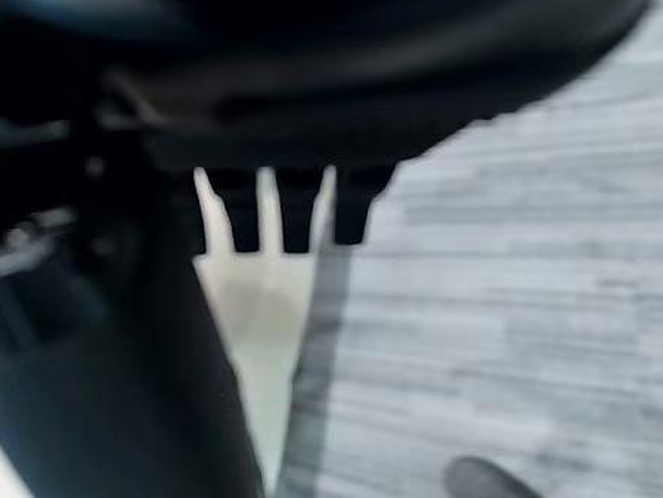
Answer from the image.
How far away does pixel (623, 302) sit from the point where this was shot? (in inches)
Around 23.6 in.
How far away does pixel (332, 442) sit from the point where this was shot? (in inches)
Around 25.4 in.
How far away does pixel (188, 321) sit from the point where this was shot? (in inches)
Around 3.3 in.
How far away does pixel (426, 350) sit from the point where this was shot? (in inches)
Around 25.7 in.
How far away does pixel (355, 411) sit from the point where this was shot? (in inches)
Around 25.7 in.
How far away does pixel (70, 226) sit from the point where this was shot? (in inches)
Around 2.5 in.
